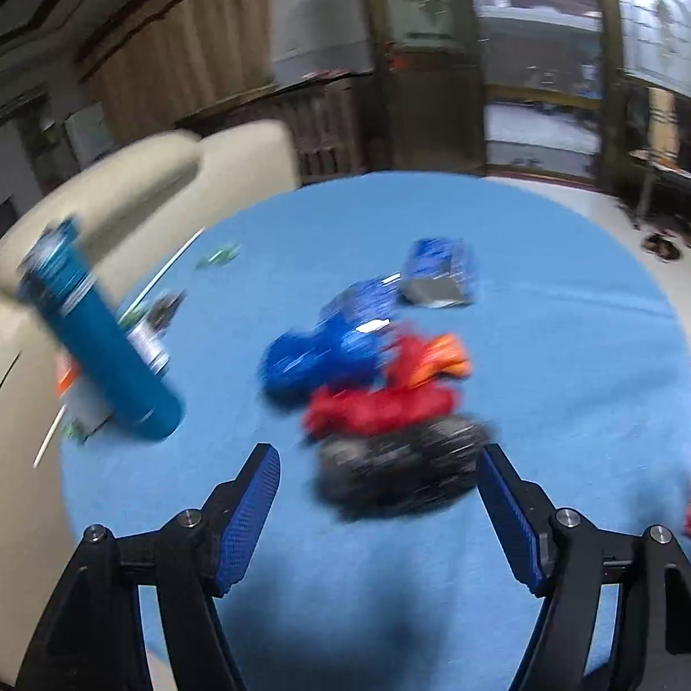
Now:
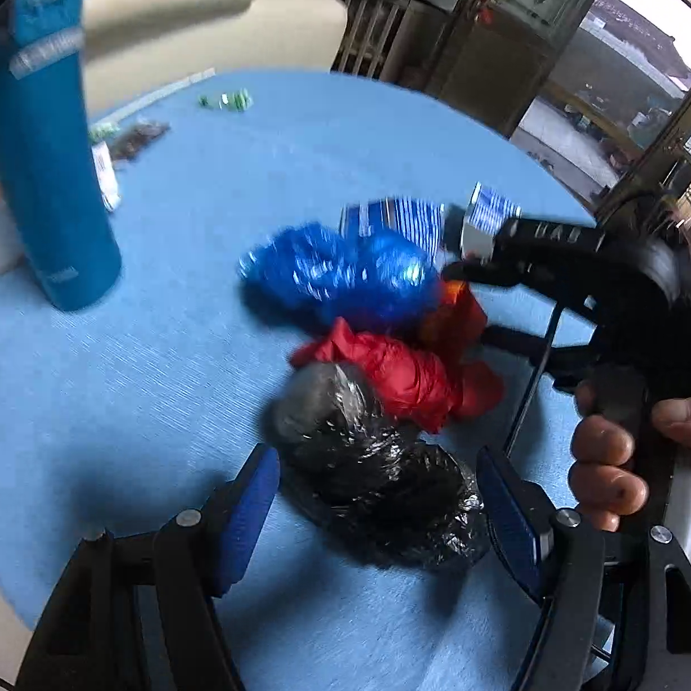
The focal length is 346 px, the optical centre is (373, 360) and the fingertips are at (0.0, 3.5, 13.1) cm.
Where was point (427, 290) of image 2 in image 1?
[375, 346]
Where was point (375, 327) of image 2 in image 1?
[347, 385]
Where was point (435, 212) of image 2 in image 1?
[391, 280]
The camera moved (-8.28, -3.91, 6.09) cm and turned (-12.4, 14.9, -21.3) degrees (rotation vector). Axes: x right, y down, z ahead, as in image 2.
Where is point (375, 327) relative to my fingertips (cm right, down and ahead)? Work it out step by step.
In image 1: (347, 385)
Lens distortion: small
Without the rotation = (347, 385) rotated by (12.4, -14.9, 21.3) degrees = (260, 281)
Parallax in x = 260 - 375 = -115 px
Pixels from centre = 260 - 373 = -113 px
Depth = (focal length * move right - pixels from centre * move ahead) / parallax = (346 * (-8.28) - (-113) * 6.09) / (-115) = (-2864.88 - (-688.17)) / (-115) = -2176.71 / (-115) = 18.9 cm
Right of the camera = (x - centre x) * depth / focal length = (375 - 373) * 18.9 / 346 = 0.1 cm
Down from the camera = (y - centre y) * depth / focal length = (327 - 360) * 18.9 / 346 = -1.8 cm
From the fingertips = (right, down, depth) - fingertips = (0.1, -1.8, 18.9) - (0.0, 3.5, 13.1) = (0.1, -5.3, 5.8) cm
Would the fingertips close on that exact spot? no
